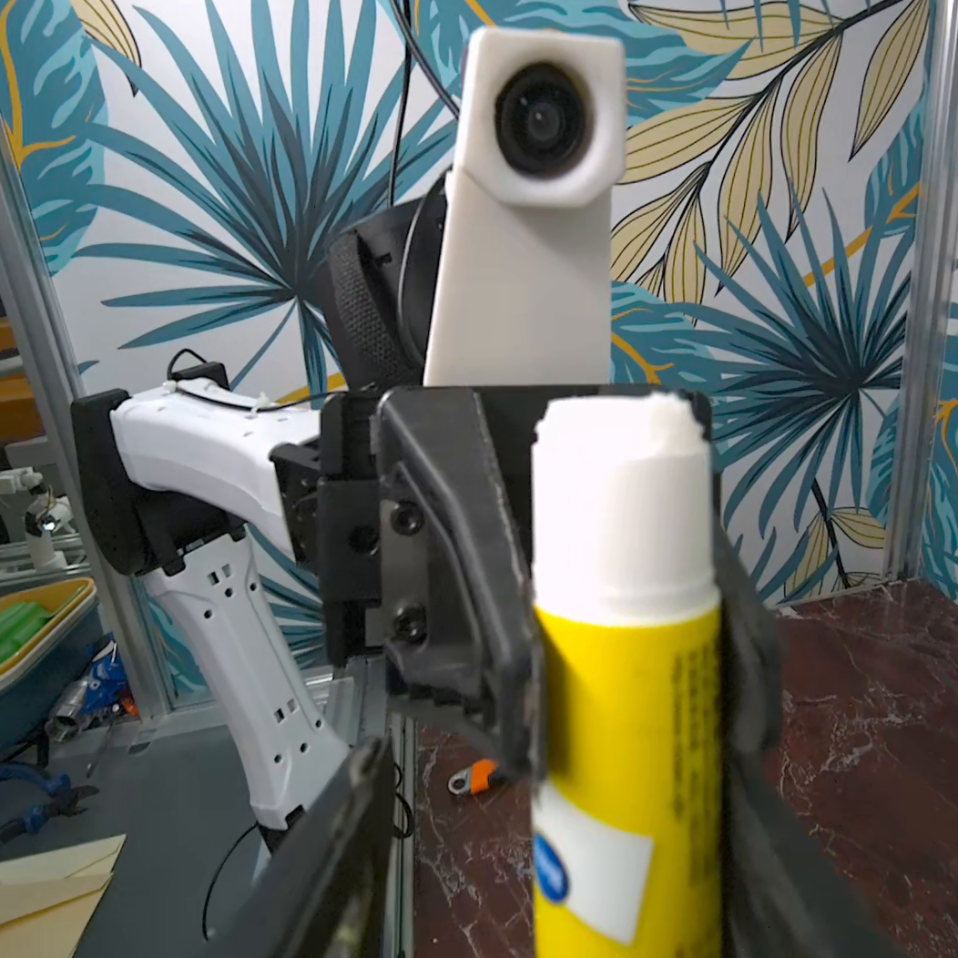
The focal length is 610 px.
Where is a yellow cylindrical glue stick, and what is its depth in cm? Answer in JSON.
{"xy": [626, 598], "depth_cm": 7.0}
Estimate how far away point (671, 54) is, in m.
0.650
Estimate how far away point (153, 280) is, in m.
0.632
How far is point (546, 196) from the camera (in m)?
0.136
